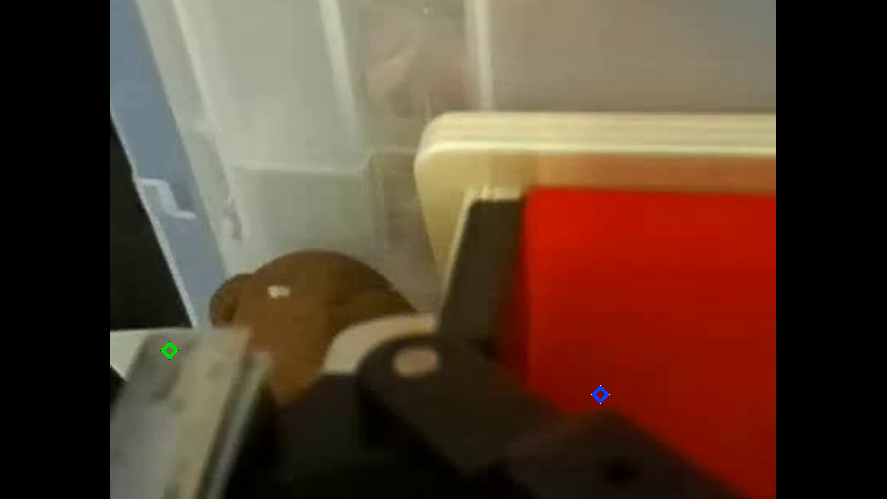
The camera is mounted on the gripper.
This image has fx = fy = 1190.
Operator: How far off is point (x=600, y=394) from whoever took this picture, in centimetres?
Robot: 16.1 centimetres.
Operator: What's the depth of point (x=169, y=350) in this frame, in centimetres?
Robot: 11.5 centimetres.
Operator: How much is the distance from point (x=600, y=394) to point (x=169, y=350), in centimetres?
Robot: 6.6 centimetres.
